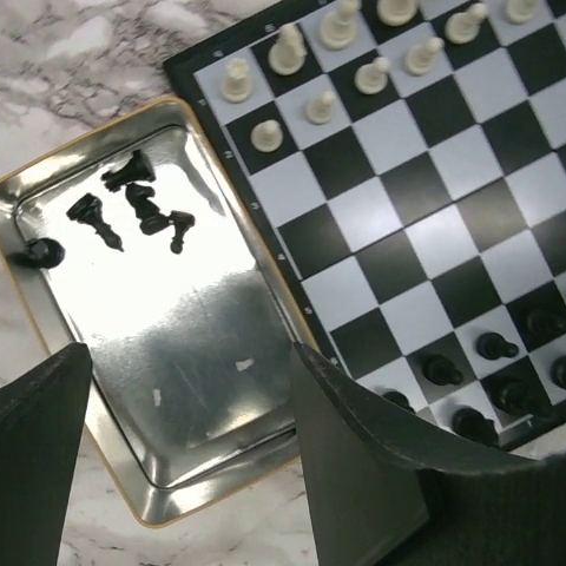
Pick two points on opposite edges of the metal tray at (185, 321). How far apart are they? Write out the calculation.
Actual size ~ 19.3 cm
Opposite edges: (73, 142), (252, 481)
Size in the image = sqrt((252 - 73)**2 + (481 - 142)**2) = 383 px
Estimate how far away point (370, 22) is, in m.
0.28
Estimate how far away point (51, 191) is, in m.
0.29
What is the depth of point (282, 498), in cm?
30.3
